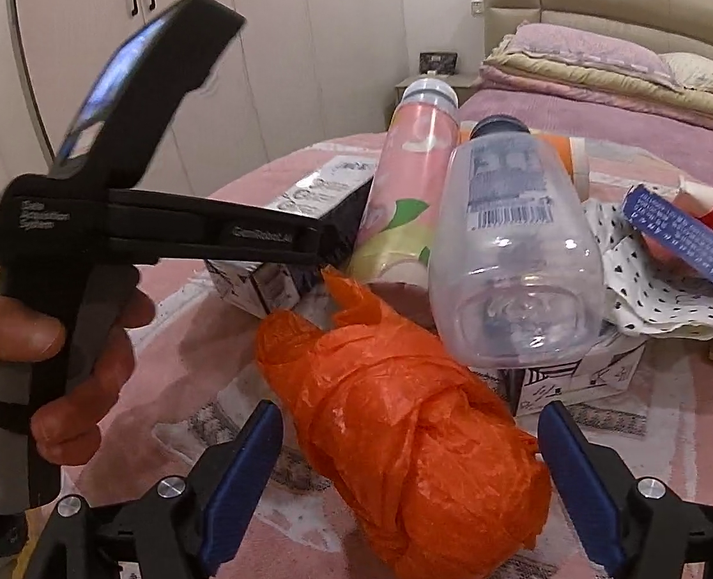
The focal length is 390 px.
the surface at 490,49 ↔ the surface at 630,247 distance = 205.6 centimetres
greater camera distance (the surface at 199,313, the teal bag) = No teal bag in this image
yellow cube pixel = No yellow cube visible
pixel of the spotted paper wrapper = 651,277
